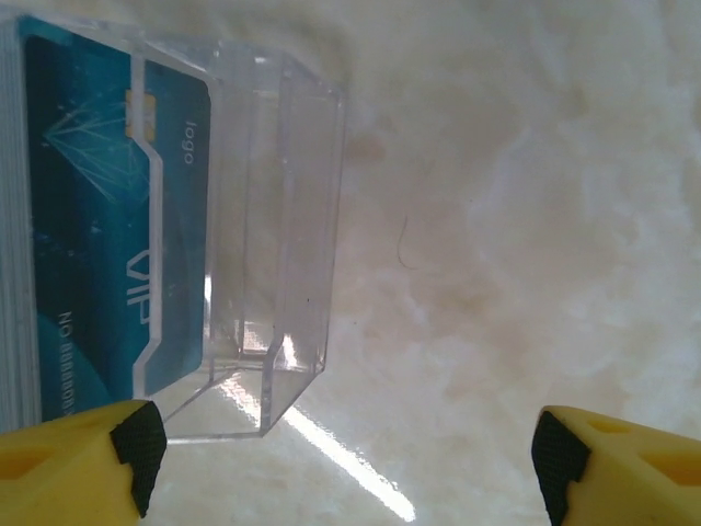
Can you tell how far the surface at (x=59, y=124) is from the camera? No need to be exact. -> roughly 84 millimetres
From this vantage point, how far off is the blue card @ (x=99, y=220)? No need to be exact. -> roughly 96 millimetres
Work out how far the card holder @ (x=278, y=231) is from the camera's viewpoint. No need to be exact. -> roughly 156 millimetres
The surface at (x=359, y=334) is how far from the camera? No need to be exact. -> roughly 166 millimetres
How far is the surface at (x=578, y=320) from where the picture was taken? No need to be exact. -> roughly 173 millimetres
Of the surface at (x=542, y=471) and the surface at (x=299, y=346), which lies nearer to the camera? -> the surface at (x=542, y=471)
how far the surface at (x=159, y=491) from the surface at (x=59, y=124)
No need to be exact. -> roughly 151 millimetres
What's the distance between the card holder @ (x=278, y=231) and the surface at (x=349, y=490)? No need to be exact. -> roughly 113 millimetres
